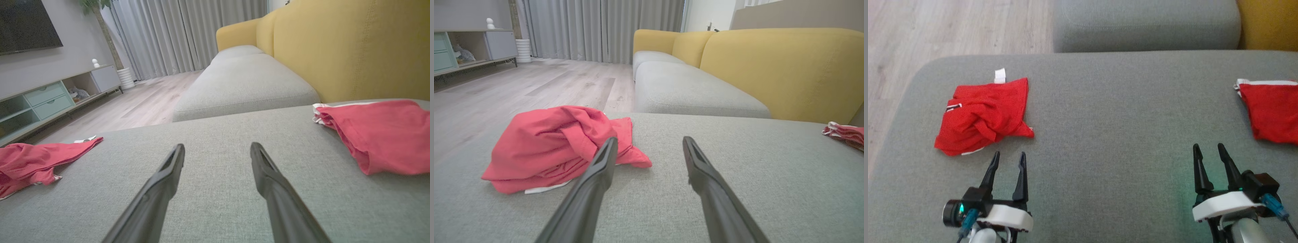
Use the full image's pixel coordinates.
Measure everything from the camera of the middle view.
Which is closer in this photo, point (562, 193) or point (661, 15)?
point (562, 193)

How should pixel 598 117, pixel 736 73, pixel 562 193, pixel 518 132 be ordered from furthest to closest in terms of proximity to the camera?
pixel 736 73 → pixel 598 117 → pixel 562 193 → pixel 518 132

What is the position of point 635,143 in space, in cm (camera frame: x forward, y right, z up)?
(29.0, -2.4, -2.6)

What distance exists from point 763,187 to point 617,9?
3702mm

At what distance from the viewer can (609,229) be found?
0.162 metres

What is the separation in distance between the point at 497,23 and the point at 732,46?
316.9 centimetres

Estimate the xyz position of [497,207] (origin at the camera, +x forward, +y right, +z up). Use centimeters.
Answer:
(17.2, -16.7, -8.7)

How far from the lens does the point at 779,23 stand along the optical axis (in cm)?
108.0

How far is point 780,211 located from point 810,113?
2.227ft

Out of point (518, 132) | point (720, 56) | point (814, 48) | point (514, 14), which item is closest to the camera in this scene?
point (518, 132)

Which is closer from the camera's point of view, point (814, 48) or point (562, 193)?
point (562, 193)

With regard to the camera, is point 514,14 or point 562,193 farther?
point 514,14

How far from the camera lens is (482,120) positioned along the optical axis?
1.016 m

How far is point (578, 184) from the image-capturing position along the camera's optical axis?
71mm

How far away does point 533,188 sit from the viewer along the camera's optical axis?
0.607 ft

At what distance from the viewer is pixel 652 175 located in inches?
8.89

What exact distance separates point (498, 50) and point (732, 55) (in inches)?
103.74

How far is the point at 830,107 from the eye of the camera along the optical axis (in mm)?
611

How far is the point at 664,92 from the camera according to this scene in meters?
0.684

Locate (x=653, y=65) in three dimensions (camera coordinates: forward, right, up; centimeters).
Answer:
(127.2, 3.4, 49.6)

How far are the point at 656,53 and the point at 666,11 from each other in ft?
4.977

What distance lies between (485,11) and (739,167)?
3.357 metres

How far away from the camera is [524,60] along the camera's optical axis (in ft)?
8.498
